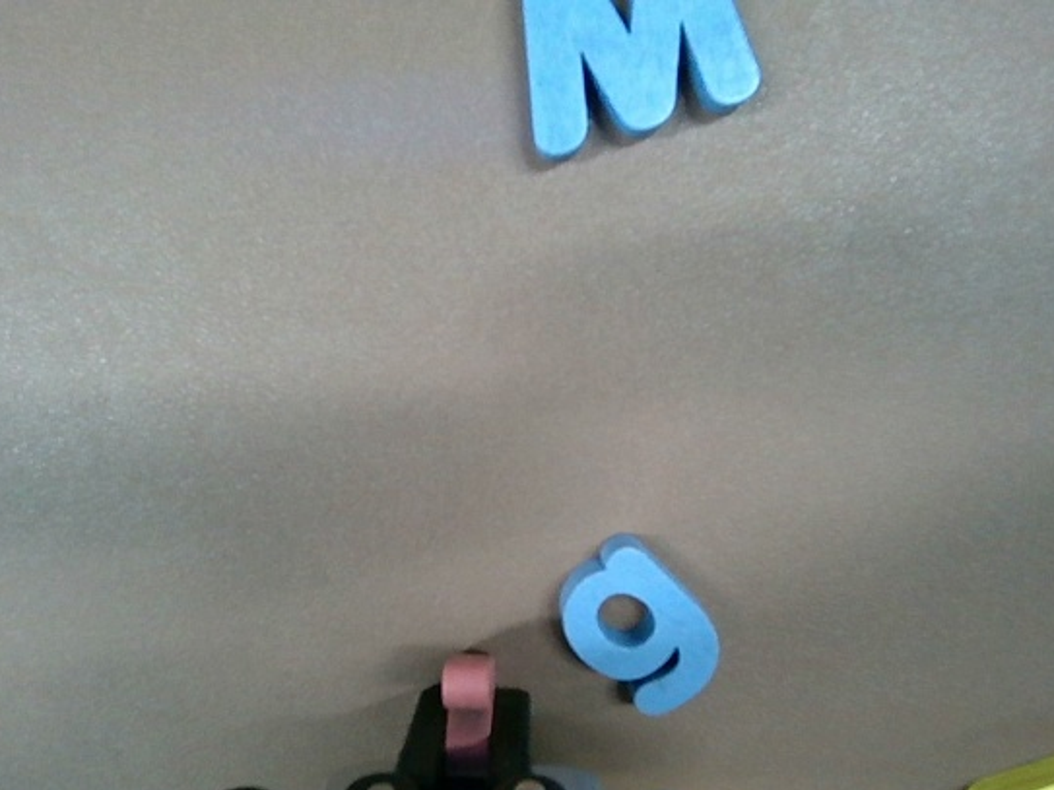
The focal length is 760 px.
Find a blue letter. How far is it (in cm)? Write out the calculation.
Pixel: (573, 33)
Opposite edges: (530, 80), (755, 62)
Size in the image = sqrt((755 - 530)**2 + (80 - 62)**2) = 226 px
Actual size ~ 3.7 cm
Depth = focal length * actual size / size in the image = 760 * 3.7 / 226 = 12.4 cm
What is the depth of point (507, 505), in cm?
14.7
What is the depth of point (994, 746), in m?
0.156
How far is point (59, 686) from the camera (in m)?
0.157
